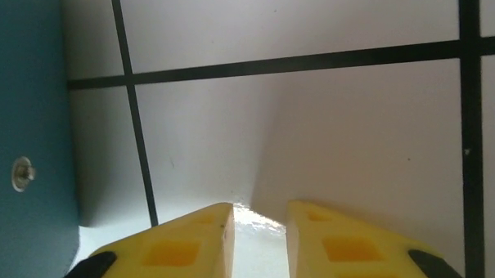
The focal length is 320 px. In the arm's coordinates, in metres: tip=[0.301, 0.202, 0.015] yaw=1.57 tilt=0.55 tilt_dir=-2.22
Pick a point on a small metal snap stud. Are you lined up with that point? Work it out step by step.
Small metal snap stud: pixel (24, 173)
Going straight down, the gripper lands at: (267, 211)
Offset right in the picture ≈ -0.072 m
Offset up in the picture ≈ 0.011 m
Picture right, in the arm's axes = (cos(yaw), sin(yaw)) = (cos(1.57), sin(1.57)) = (0.001, 1.000)
Picture up, in the arm's axes = (-sin(yaw), cos(yaw)) = (-1.000, 0.001)
Move = offset right × picture right + offset up × picture up = -0.072 × (0.001, 1.000) + 0.011 × (-1.000, 0.001) = (-0.011, -0.072) m
Target = tip + move = (0.301, 0.202) + (-0.011, -0.072) = (0.290, 0.130) m
Length of the move = √((-0.011)² + (-0.072)²) = 0.073 m
Lined up (within 0.02 m)? 0.073 ≥ 0.02, so no
